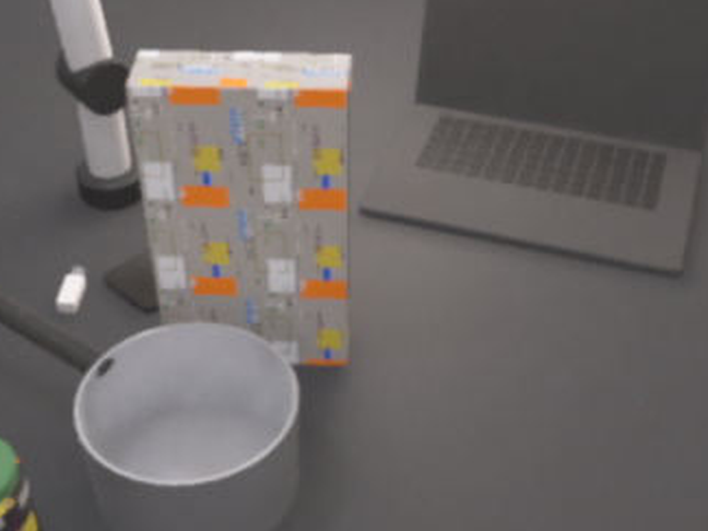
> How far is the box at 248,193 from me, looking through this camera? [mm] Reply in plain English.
Around 858 mm.
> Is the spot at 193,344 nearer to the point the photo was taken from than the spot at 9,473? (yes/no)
No.
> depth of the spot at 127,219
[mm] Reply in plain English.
The spot at 127,219 sits about 1145 mm away.
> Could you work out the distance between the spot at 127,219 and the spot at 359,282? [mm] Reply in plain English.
Roughly 267 mm.
